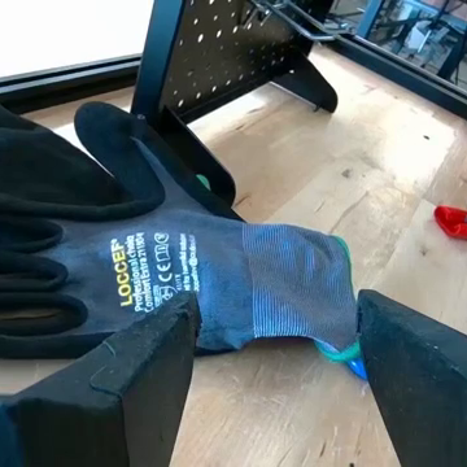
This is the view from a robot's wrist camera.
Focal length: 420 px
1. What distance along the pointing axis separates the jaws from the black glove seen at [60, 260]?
8.0 cm
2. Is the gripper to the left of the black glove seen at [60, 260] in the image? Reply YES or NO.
NO
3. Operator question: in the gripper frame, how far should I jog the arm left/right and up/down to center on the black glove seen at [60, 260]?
left: 9.5 cm; down: 2.0 cm
